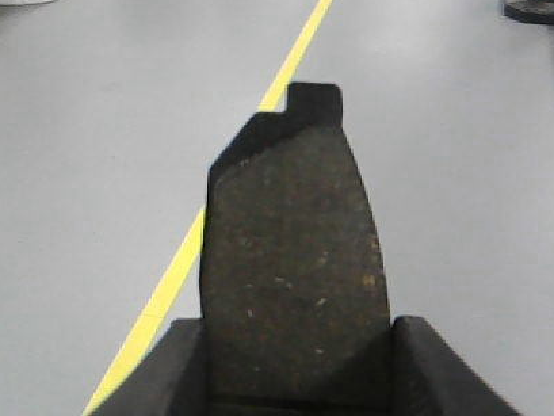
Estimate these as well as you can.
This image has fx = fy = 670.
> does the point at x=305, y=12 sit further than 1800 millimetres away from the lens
Yes.
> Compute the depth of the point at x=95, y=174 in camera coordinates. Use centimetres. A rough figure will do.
Approx. 200 centimetres.
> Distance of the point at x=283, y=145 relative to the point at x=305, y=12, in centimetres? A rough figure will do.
Approx. 301 centimetres.
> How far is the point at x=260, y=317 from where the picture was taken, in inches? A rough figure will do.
Approx. 5 inches.
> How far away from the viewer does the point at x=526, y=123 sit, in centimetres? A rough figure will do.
Approx. 219 centimetres.
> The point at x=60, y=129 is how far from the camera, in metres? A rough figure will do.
Approx. 2.21 metres.
